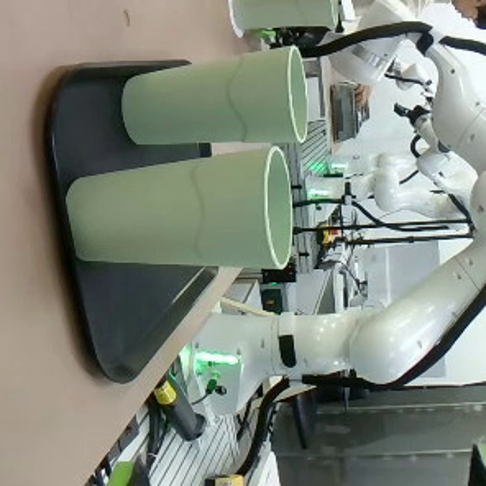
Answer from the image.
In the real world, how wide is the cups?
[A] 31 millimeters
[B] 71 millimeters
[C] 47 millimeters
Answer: [B] 71 millimeters
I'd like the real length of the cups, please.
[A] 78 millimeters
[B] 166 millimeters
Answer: [B] 166 millimeters
